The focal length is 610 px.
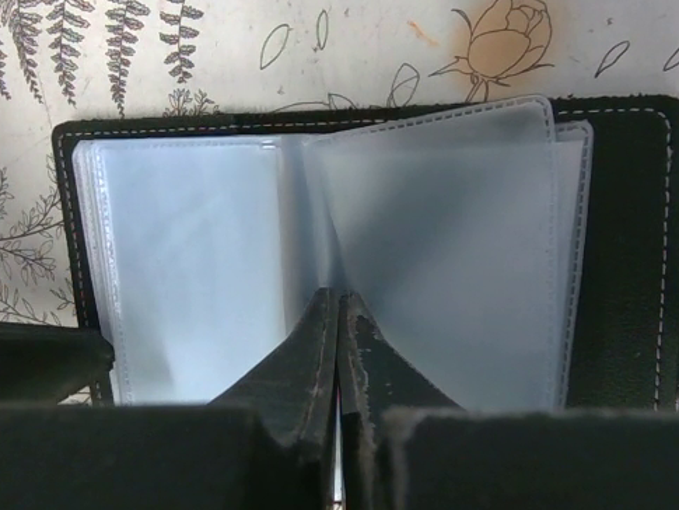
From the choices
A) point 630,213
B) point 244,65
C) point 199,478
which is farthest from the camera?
point 244,65

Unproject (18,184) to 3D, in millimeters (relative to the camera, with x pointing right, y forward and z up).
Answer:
(-99, 186, 22)

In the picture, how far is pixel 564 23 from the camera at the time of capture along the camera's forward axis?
4.82 inches

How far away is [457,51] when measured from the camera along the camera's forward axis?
13.1cm

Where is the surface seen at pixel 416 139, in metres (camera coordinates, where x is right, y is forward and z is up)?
(0.017, 0.134, 0.026)

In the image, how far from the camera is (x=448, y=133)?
13.2cm

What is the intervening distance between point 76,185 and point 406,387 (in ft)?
0.39

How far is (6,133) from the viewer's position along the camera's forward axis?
18.4 cm

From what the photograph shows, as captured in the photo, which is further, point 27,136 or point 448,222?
point 27,136

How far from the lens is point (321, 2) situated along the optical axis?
0.459 ft

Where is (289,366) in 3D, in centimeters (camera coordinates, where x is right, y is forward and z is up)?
(-0.8, 9.6, -1.7)

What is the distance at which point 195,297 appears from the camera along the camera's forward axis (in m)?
0.16

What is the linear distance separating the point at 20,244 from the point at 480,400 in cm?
14.8

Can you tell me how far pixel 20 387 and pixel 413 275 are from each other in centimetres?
11.0

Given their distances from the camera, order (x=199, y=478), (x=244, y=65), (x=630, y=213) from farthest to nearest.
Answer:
(x=244, y=65), (x=630, y=213), (x=199, y=478)

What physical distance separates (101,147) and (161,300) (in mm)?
43

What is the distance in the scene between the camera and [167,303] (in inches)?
6.39

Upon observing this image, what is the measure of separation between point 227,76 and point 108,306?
0.234 feet

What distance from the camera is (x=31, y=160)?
182mm

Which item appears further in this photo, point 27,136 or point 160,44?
point 27,136

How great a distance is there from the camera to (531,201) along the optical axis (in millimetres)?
128

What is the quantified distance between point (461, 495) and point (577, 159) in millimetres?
109

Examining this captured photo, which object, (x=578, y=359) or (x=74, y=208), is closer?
(x=578, y=359)
